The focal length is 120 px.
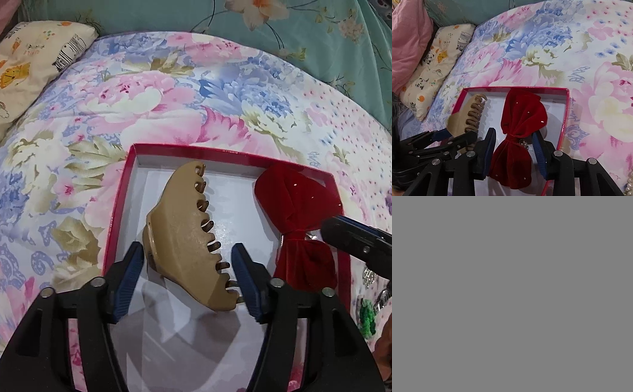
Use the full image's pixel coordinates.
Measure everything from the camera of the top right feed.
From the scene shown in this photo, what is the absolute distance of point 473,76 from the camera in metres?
0.295

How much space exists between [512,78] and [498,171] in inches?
6.07

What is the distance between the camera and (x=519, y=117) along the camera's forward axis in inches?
5.64

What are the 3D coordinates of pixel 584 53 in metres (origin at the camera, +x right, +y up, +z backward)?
(0.116, 0.072, -0.160)

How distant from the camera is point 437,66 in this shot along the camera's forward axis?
1.365 feet

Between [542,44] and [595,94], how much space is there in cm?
14.1

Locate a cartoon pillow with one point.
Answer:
[437,71]

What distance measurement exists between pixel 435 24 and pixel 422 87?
0.368 m

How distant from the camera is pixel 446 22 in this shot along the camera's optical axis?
0.447 m

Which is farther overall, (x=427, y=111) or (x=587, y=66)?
(x=427, y=111)

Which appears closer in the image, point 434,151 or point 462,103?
point 434,151

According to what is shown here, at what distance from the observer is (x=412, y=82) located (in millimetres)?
381

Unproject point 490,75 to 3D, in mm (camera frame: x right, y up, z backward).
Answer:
(-48, 48, -254)

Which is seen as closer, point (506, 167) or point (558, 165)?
point (558, 165)

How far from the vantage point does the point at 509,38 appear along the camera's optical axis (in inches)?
11.07

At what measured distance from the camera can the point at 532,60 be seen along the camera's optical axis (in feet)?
0.680

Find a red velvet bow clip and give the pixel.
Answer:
(519, 136)

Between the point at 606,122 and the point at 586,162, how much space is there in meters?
0.070

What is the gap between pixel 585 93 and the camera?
0.136m
